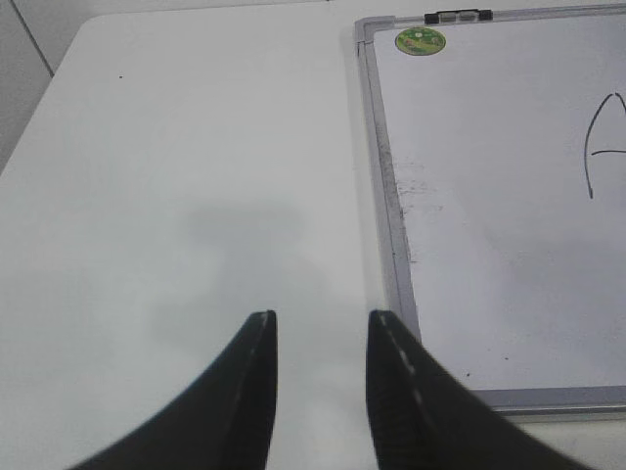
The lateral move that lines the hand up with the board seen at (509,196) is six inches right.
To be level with the board seen at (509,196), the gripper must still advance eleven inches.
